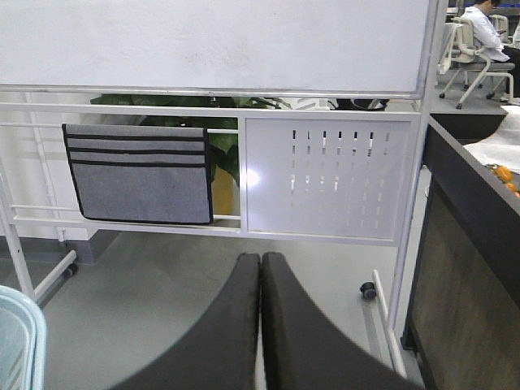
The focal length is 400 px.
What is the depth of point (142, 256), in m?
1.768
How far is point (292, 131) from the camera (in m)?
1.030
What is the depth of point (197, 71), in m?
0.991
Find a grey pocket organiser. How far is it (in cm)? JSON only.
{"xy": [138, 174], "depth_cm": 111.6}
